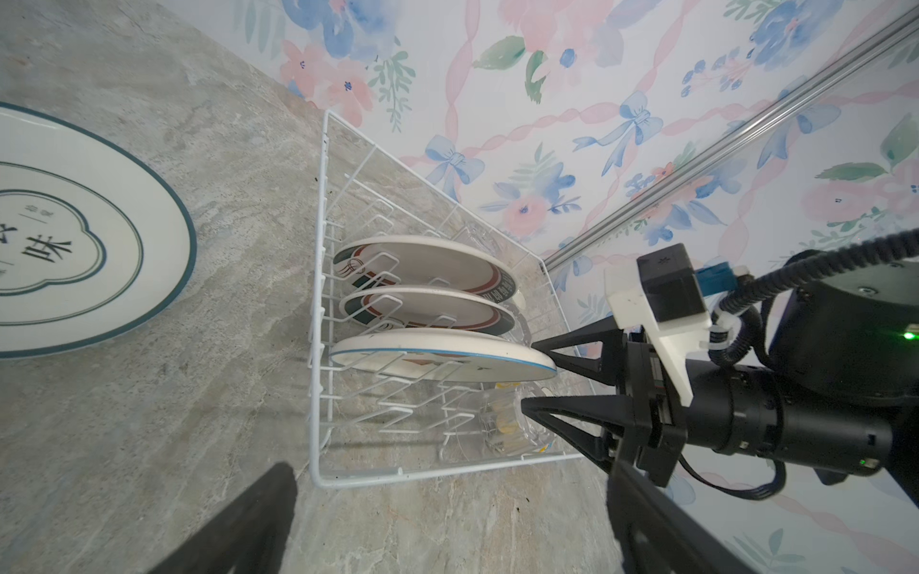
1. Is the right half of the image free of the white teal-rimmed plate near column 97, row 232?
yes
2. Is less or more of the white teal-rimmed plate near column 97, row 232 found on the photo's left half than on its right half?
more
